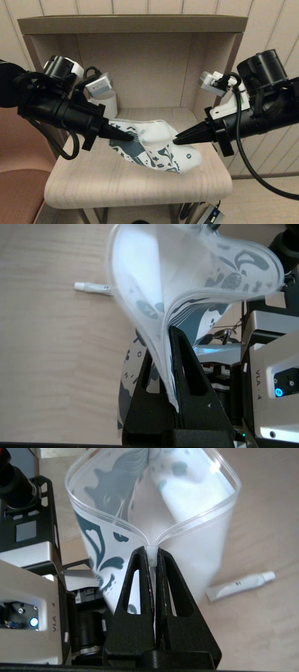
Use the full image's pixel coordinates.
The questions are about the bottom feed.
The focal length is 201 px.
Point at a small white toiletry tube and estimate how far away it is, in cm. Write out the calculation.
Position in the image: (240, 585)
Opposite edges: (206, 596), (274, 574)
Size in the image = sqrt((274 - 206)^2 + (596 - 574)^2) = 71 px
True size: about 7.6 cm
Distance = focal length * true size / size in the image = 201 * 7.6 / 71 = 21.5 cm
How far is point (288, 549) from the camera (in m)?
0.226
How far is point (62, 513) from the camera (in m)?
1.393
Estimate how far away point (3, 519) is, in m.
0.548
